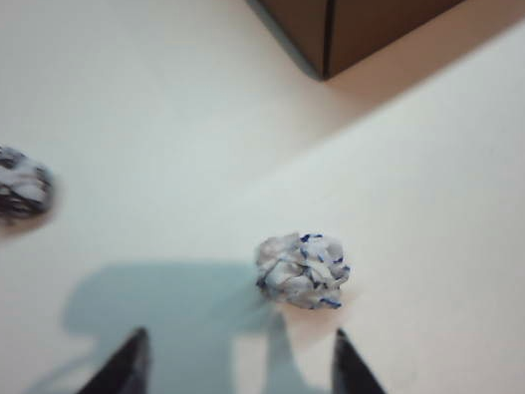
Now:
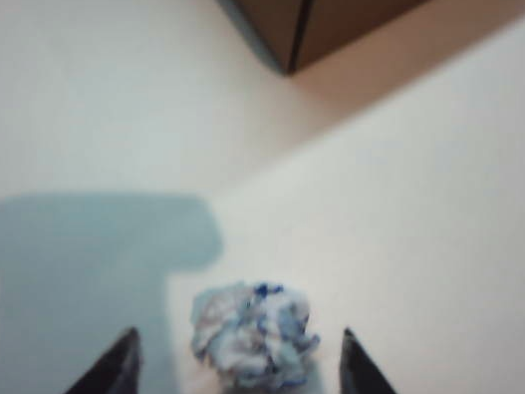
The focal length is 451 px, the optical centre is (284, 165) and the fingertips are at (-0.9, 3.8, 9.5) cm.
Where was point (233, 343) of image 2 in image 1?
[284, 266]
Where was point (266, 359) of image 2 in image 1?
[309, 278]
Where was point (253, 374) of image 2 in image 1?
[299, 289]
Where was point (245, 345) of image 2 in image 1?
[292, 267]
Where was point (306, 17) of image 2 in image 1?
[330, 29]
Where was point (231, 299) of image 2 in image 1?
[283, 243]
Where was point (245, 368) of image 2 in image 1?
[293, 284]
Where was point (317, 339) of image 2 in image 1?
[348, 269]
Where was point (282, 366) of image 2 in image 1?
[320, 283]
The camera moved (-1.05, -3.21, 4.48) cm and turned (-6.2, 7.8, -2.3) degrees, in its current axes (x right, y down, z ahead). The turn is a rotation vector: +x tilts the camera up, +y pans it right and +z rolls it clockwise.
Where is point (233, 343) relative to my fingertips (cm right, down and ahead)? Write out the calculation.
Same point in image 1: (284, 266)
Lens distortion: small
Without the rotation = (284, 266) rotated by (6.2, -7.8, 2.3) degrees = (220, 215)
Disparity in y = 215 - 343 = -128 px
Pixels from centre = 215 - 165 = 50 px
Depth = (focal length · move down - pixels from centre · move ahead) / disparity = (451 · (-3.21) - 50 · 4.48) / (-128) = (-1447.71 - 224) / (-128) = -1671.71 / (-128) = 13.1 cm
Right of the camera = (x - centre x) · depth / focal length = (233 - 284) · 13.1 / 451 = -1.5 cm
Down from the camera = (y - centre y) · depth / focal length = (343 - 165) · 13.1 / 451 = 5.2 cm
From the fingertips = (right, down, depth) - fingertips = (-1.5, 5.2, 13.1) - (-0.9, 3.8, 9.5) = (-0.6, 1.4, 3.6) cm
Is that point where the fingertips would close? no
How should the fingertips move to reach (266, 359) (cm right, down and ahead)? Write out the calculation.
Same point in image 1: (309, 278)
Lens distortion: small
Without the rotation = (309, 278) rotated by (6.2, -7.8, 2.3) degrees = (244, 227)
Disparity in y = 227 - 359 = -132 px
Pixels from centre = 227 - 165 = 62 px
Depth = (focal length · move down - pixels from centre · move ahead) / disparity = (451 · (-3.21) - 62 · 4.48) / (-132) = (-1447.71 - 277.76) / (-132) = -1725.47 / (-132) = 13.1 cm
Right of the camera = (x - centre x) · depth / focal length = (266 - 284) · 13.1 / 451 = -0.5 cm
Down from the camera = (y - centre y) · depth / focal length = (359 - 165) · 13.1 / 451 = 5.6 cm
From the fingertips = (right, down, depth) - fingertips = (-0.5, 5.6, 13.1) - (-0.9, 3.8, 9.5) = (0.4, 1.8, 3.6) cm
Is that point where the fingertips would close? no
